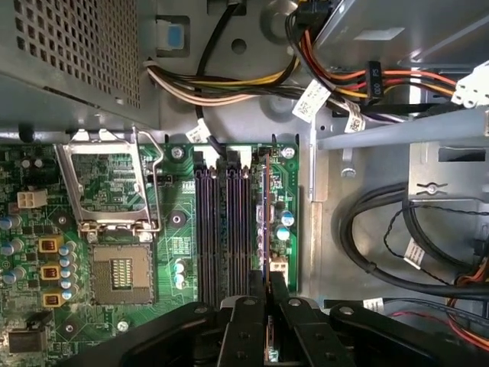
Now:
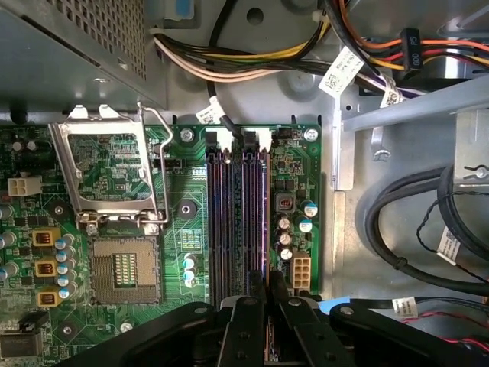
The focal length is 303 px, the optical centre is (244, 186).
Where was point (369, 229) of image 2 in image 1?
[343, 236]
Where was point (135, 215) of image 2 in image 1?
[131, 224]
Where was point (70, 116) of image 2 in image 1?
[73, 139]
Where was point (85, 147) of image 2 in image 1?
[86, 164]
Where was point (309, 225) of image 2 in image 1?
[287, 233]
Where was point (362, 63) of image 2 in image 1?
[329, 92]
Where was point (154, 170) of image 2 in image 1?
[148, 184]
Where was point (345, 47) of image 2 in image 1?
[314, 80]
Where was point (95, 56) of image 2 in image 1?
[96, 100]
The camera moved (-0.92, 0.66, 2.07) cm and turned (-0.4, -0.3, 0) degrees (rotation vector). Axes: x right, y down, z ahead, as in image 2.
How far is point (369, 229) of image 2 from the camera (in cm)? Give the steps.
In image 1: (343, 236)
Lens distortion: small
Corrected for the turn = (343, 236) rotated by (0.4, 0.3, 0) degrees = (345, 234)
Parallax in x = 345 - 369 = -24 px
Pixels from centre = 345 - 244 = 101 px
Depth = (focal length * move right - pixels from centre * move ahead) / parallax = (303 * (-0.92) - 101 * 2.07) / (-24) = (-278.76 - 209.07) / (-24) = -487.83 / (-24) = 20.3 cm
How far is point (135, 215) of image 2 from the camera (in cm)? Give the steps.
In image 1: (131, 224)
Lens distortion: small
Corrected for the turn = (131, 224) rotated by (0.4, 0.3, 0) degrees = (133, 222)
Parallax in y = 222 - 215 = 7 px, too small to triangulate
Estimated depth ≈ 17.3 cm
